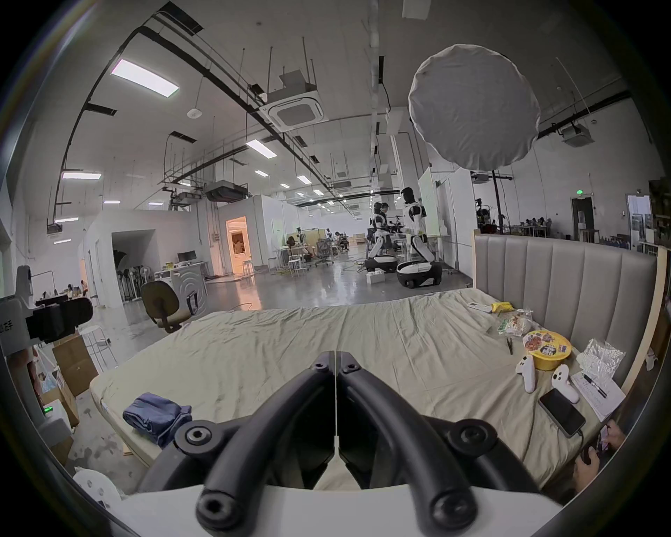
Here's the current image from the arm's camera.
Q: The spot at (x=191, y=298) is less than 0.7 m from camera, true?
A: nope
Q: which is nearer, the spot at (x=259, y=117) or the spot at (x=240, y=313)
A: spot at (x=240, y=313)
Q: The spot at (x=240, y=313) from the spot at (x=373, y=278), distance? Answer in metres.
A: 2.68
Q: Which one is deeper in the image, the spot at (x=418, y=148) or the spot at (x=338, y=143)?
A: spot at (x=338, y=143)
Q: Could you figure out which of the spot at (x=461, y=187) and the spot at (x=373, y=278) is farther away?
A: spot at (x=373, y=278)
